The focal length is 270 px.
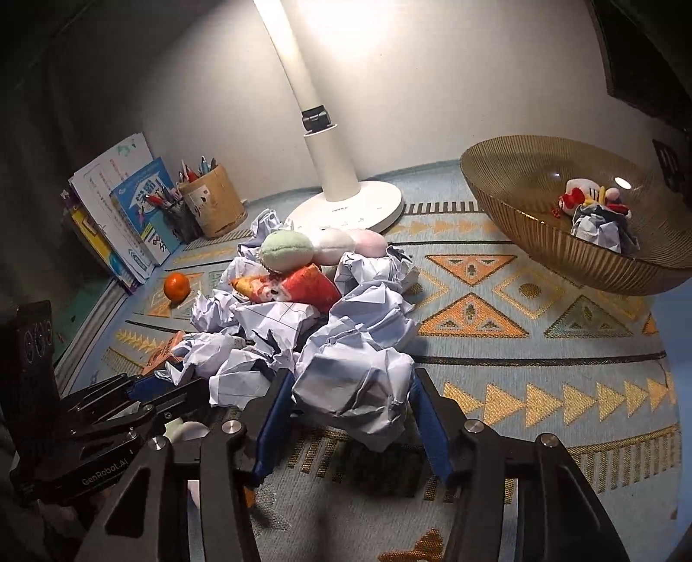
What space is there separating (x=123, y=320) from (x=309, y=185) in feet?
1.414

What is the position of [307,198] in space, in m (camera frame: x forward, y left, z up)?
(0.423, 0.071, 0.185)

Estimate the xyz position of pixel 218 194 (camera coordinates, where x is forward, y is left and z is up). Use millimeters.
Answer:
(396, 228, 196)

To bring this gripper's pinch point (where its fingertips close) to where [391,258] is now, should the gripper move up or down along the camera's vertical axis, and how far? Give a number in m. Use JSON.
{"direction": "up", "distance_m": 0.072}

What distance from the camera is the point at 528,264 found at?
7.63 inches

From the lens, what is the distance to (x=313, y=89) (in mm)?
238

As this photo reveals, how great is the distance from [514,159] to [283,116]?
0.339 meters

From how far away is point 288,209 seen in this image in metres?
0.419

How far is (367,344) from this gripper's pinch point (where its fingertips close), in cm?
2.0

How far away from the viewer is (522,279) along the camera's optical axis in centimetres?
18.6

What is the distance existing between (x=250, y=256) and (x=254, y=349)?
0.528 feet

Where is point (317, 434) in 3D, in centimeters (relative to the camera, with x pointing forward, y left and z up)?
(15.3, 2.0, -8.0)

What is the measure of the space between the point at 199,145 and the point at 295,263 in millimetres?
438

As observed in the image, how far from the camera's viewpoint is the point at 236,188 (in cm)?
46.2

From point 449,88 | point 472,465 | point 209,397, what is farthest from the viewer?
point 449,88

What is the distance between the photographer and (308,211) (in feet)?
1.132

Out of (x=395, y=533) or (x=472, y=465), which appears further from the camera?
(x=395, y=533)

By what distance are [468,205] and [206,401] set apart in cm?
32.6

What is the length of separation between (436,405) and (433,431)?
10 mm

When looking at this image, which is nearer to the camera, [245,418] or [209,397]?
[245,418]

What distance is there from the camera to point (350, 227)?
28.1 cm

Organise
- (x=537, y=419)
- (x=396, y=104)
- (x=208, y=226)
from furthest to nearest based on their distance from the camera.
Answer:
(x=208, y=226), (x=396, y=104), (x=537, y=419)

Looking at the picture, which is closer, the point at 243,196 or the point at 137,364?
the point at 137,364

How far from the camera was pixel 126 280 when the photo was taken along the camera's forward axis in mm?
424

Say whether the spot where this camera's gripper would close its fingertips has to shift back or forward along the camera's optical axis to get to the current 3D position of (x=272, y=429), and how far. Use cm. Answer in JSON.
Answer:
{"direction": "back", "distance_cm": 4.8}

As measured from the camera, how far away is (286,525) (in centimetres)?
11.4

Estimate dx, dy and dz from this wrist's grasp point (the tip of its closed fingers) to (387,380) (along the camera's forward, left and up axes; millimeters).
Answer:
(-19, -15, 5)
